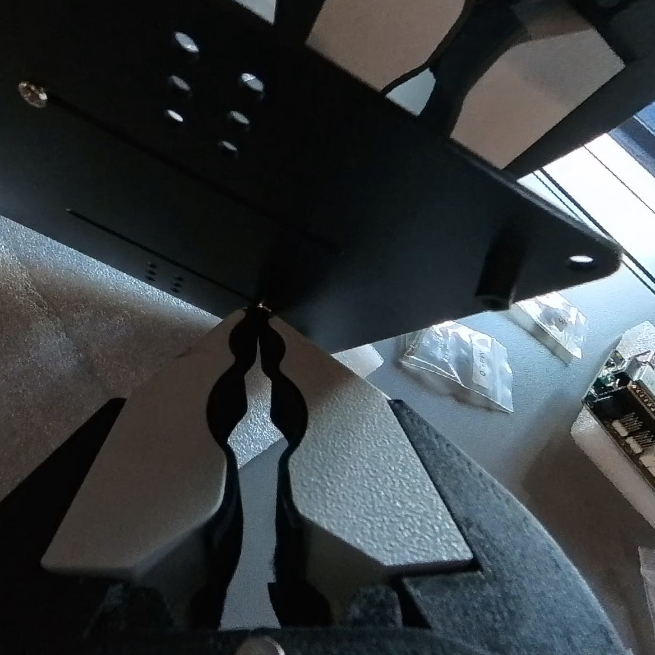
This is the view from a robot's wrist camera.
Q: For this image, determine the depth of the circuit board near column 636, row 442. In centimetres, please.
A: The camera is 23.0 cm from the circuit board near column 636, row 442.
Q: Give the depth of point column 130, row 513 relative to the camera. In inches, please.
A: About 2.6 in.
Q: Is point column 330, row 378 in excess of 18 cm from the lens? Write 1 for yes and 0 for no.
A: 0
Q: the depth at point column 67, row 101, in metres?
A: About 0.077 m from the camera.
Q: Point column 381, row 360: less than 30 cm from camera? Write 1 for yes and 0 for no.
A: 1
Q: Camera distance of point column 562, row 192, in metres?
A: 0.389 m.
